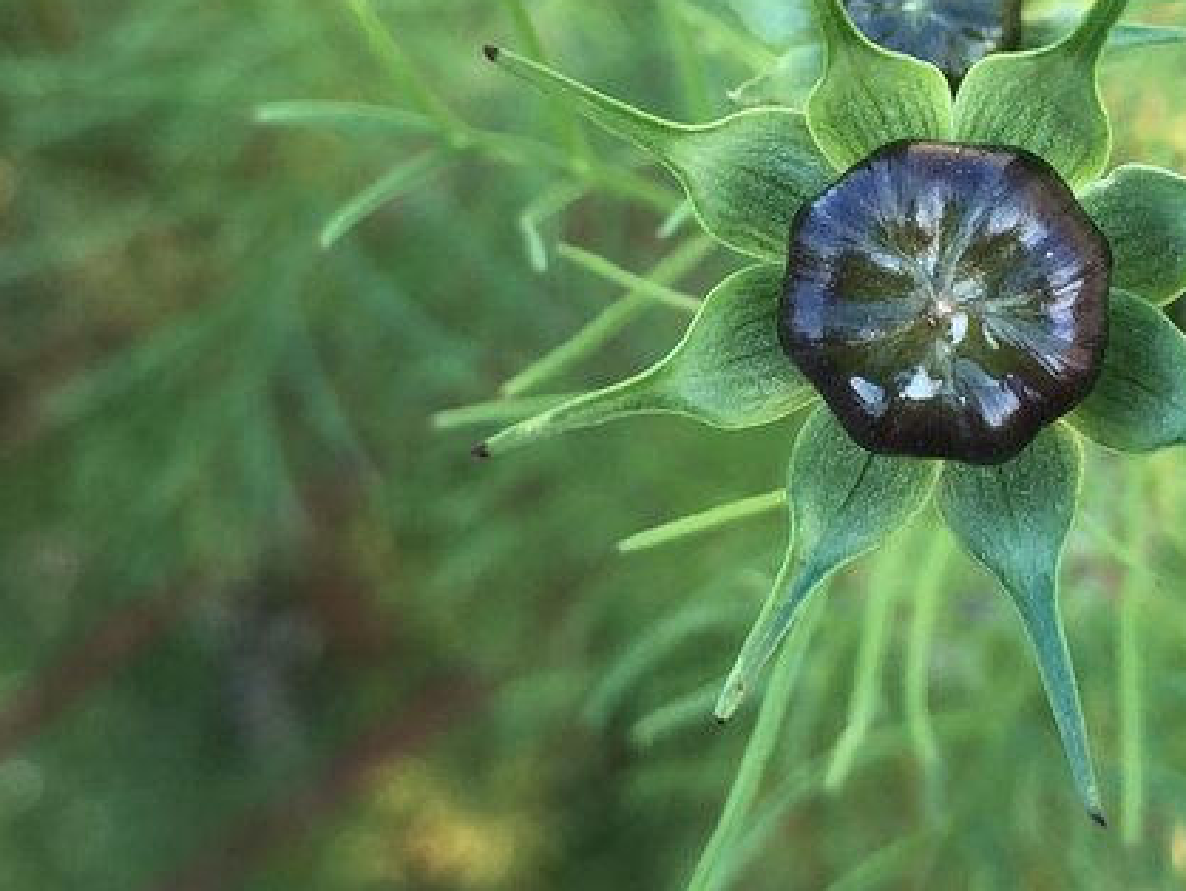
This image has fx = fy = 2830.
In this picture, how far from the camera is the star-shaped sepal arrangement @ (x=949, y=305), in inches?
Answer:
Estimated at 3.5 in.
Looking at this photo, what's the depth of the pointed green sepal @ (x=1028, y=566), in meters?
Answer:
Its depth is about 0.091 m.
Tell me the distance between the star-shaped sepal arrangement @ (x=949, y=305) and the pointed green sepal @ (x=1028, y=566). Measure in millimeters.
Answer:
The distance is about 9 mm.
